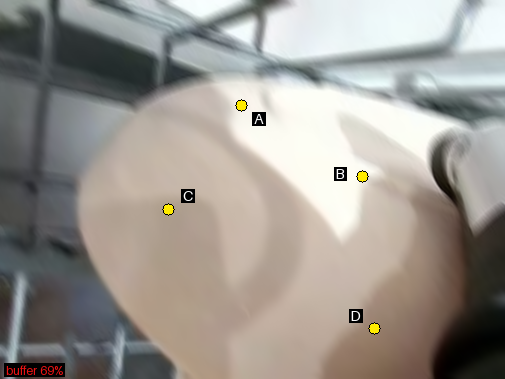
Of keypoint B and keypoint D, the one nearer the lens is keypoint D.
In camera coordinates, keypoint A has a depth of 11.9 centimeters.
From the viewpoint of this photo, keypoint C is 10.7 centimeters away.
